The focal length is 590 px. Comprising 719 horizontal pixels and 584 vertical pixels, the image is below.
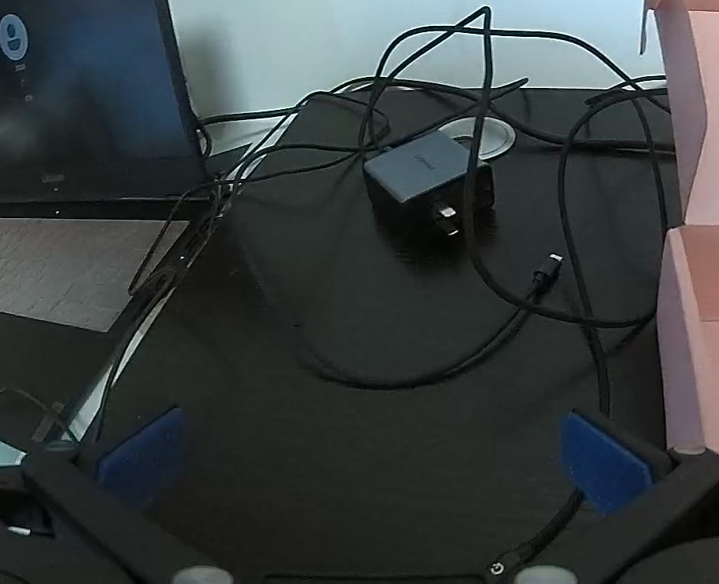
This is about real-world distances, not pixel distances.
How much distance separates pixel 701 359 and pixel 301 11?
0.440m

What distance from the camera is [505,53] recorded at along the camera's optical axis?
44.3 centimetres

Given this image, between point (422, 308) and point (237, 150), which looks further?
point (237, 150)

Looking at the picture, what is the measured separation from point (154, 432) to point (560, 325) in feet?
0.682

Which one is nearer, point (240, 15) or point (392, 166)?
point (392, 166)

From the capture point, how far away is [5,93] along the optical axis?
44.4 cm

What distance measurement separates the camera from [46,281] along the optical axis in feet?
1.330

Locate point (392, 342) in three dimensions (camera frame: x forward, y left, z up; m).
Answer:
(0.286, -0.016, -0.025)

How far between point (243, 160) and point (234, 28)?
0.150 meters

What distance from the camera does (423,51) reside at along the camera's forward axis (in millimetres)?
455

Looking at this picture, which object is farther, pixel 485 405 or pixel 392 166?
pixel 392 166

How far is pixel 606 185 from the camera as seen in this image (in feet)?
1.103

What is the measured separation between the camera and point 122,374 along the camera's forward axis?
31.3 centimetres

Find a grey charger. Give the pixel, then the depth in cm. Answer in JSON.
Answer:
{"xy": [420, 176], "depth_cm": 32.5}

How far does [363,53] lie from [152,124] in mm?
196

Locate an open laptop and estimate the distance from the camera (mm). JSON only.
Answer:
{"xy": [51, 199], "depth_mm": 494}

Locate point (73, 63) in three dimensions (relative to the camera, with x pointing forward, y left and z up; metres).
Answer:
(0.401, 0.227, 0.178)

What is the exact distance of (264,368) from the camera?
293mm

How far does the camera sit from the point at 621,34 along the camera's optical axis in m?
0.399
